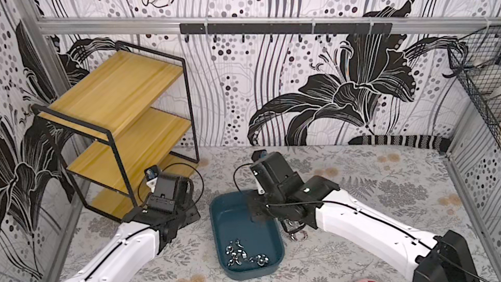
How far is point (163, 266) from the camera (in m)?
0.973
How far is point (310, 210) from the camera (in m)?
0.616
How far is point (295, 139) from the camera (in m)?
1.254
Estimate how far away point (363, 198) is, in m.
1.106
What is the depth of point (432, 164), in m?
1.191
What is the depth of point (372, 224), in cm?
55.9
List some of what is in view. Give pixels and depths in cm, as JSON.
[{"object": "pile of silver wing nuts", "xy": [236, 255], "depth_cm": 97.9}]
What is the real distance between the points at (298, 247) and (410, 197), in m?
0.379
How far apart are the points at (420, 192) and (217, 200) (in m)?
0.602
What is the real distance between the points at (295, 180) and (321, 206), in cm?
10.1
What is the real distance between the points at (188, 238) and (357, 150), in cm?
61.6
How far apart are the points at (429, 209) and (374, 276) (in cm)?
28.8
